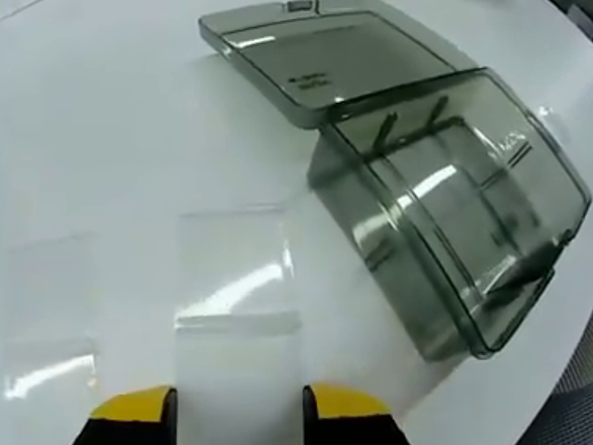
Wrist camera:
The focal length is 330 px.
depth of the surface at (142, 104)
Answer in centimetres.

About 17.6cm.

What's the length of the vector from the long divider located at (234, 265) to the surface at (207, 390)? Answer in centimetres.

About 5.5cm.

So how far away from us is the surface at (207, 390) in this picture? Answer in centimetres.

About 11.7cm.

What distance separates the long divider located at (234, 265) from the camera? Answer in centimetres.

About 14.2cm.

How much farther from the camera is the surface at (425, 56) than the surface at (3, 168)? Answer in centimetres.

About 7.3cm.

